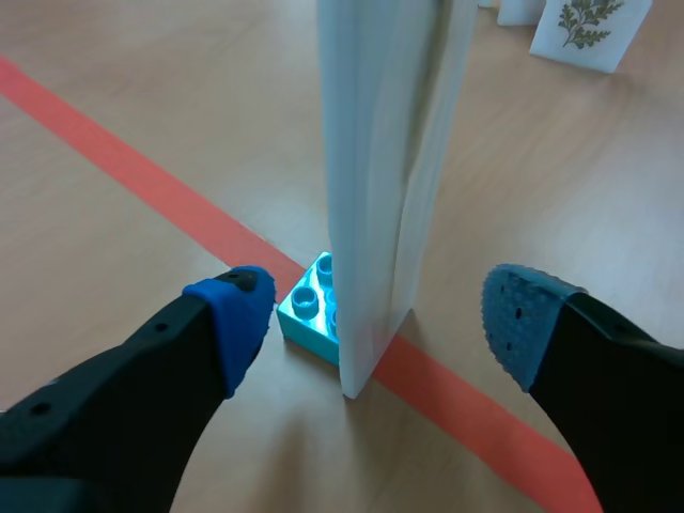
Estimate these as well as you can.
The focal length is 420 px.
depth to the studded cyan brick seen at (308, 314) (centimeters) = 14.4
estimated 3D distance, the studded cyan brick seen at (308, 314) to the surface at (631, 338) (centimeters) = 9.3
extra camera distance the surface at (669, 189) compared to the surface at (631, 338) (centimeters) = 12.5
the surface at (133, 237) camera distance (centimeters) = 18.7
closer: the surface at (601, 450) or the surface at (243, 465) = surface at (601, 450)
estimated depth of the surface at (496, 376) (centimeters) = 15.1
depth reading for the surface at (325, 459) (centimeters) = 13.6
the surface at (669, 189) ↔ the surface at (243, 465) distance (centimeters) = 23.0
